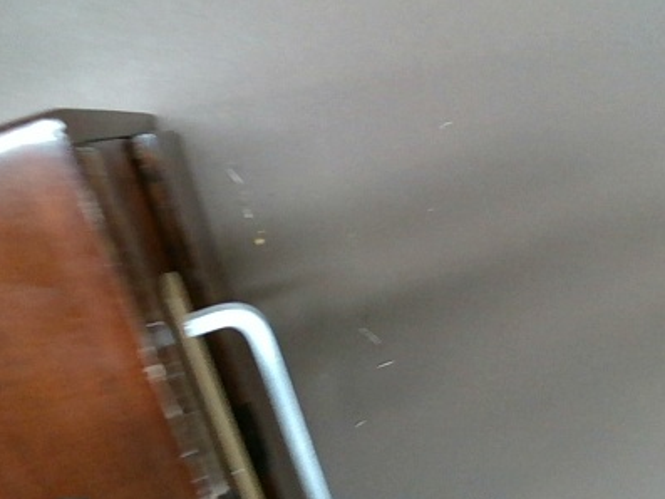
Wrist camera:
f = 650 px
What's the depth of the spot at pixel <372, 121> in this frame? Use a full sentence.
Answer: From the viewpoint of this photo, the spot at pixel <372, 121> is 0.418 m away.
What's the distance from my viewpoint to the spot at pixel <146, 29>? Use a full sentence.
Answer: The spot at pixel <146, 29> lies at roughly 0.390 m from the camera.
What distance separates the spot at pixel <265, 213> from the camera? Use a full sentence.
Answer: From the viewpoint of this photo, the spot at pixel <265, 213> is 0.421 m away.
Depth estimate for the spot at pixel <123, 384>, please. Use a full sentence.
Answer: The estimated depth of the spot at pixel <123, 384> from the camera is 0.216 m.
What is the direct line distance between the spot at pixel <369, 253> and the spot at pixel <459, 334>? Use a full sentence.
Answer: The distance separating the spot at pixel <369, 253> and the spot at pixel <459, 334> is roughly 0.088 m.
